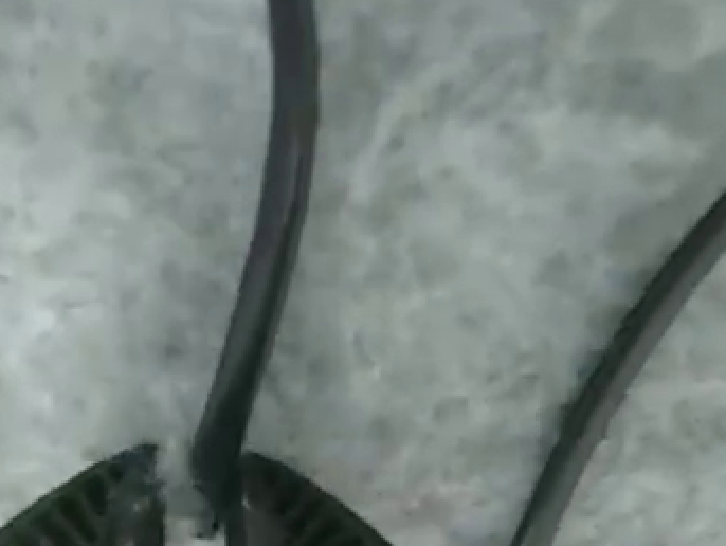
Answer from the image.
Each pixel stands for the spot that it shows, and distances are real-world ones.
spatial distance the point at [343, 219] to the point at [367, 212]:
0.3 cm.
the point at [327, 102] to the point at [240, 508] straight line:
5.0 cm.
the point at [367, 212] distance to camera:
11.1 cm.
